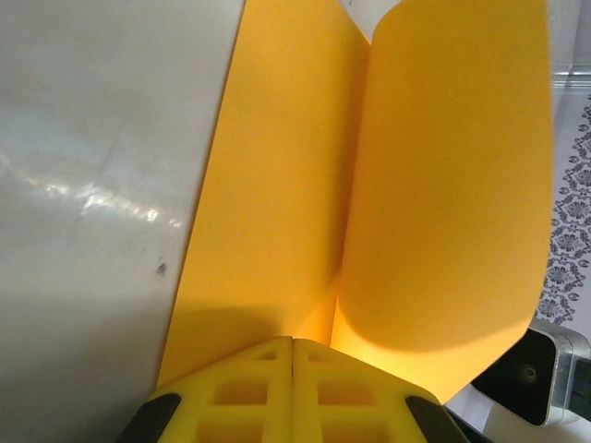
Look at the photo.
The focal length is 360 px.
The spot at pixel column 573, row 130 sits 661 millimetres from the camera.
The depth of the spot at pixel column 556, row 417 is 152 millimetres.
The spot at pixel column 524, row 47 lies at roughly 62 millimetres from the camera.
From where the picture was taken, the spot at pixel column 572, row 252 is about 623 millimetres away.
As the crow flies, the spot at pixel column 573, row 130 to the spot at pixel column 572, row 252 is 227 millimetres.
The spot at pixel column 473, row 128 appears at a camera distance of 70 millimetres.
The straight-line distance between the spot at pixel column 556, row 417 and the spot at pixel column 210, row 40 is 192 millimetres.
